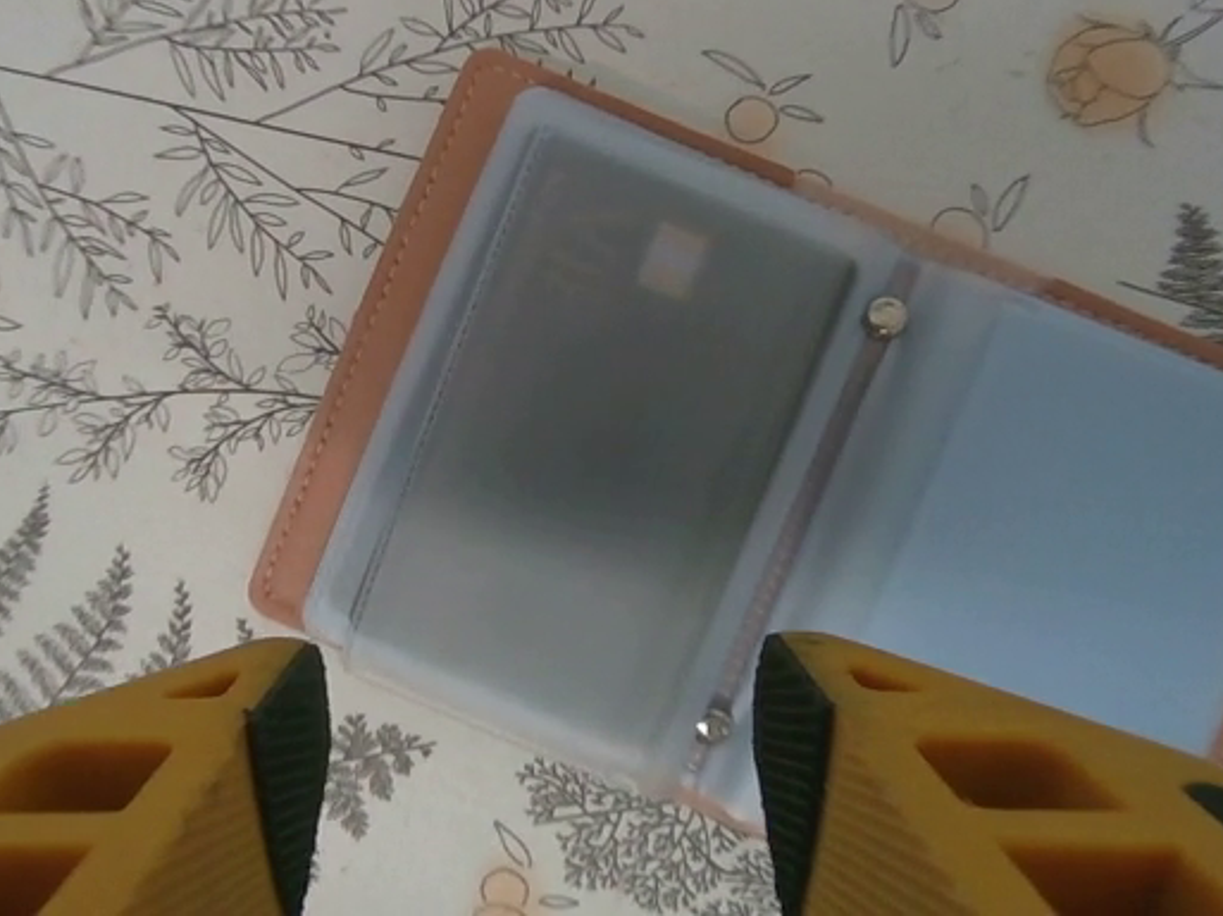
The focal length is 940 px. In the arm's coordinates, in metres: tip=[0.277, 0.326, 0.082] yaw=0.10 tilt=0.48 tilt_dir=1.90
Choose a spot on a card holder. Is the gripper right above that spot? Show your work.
Card holder: at (373, 332)
Where the gripper would land: (583, 555)
Error right in the picture ~ -0.036 m
Error up in the picture ~ 0.036 m
Picture right, in the arm's axes = (cos(yaw), sin(yaw)) = (cos(0.10), sin(0.10)) = (0.995, 0.100)
Picture up, in the arm's axes = (-sin(yaw), cos(yaw)) = (-0.100, 0.995)
Move = error right * picture right + error up * picture up = -0.036 * (0.995, 0.100) + 0.036 * (-0.100, 0.995) = (-0.039, 0.032) m
Goal = tip + move = (0.277, 0.326) + (-0.039, 0.032) = (0.238, 0.358) m
Distance to move = sqrt((-0.039)**2 + 0.032**2) = 0.050 m
Lined up (within 0.02 m)? 0.050 >= 0.02, so no
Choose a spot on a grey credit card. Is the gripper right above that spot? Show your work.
Grey credit card: at (609, 413)
Where the gripper would land: (583, 555)
Error right in the picture ~ 0.004 m
Error up in the picture ~ 0.023 m
Picture right, in the arm's axes = (cos(yaw), sin(yaw)) = (cos(0.10), sin(0.10)) = (0.995, 0.100)
Picture up, in the arm's axes = (-sin(yaw), cos(yaw)) = (-0.100, 0.995)
Move = error right * picture right + error up * picture up = 0.004 * (0.995, 0.100) + 0.023 * (-0.100, 0.995) = (0.002, 0.023) m
Goal = tip + move = (0.277, 0.326) + (0.002, 0.023) = (0.279, 0.349) m
Distance to move = sqrt(0.002**2 + 0.023**2) = 0.023 m
Lined up (within 0.02 m)? 0.023 >= 0.02, so no
